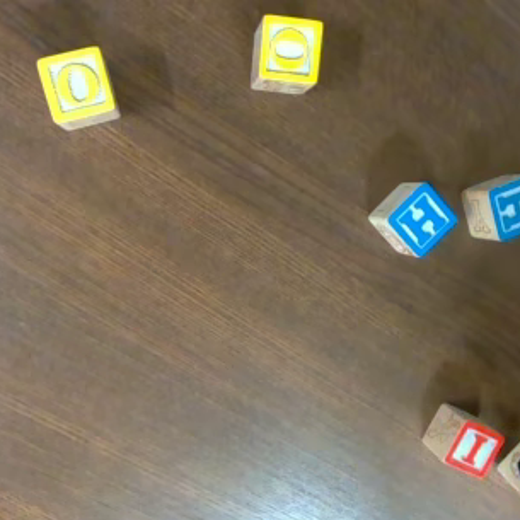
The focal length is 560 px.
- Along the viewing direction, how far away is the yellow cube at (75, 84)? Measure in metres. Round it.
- 0.26 m
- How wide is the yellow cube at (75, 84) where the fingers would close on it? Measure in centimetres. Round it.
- 3 cm
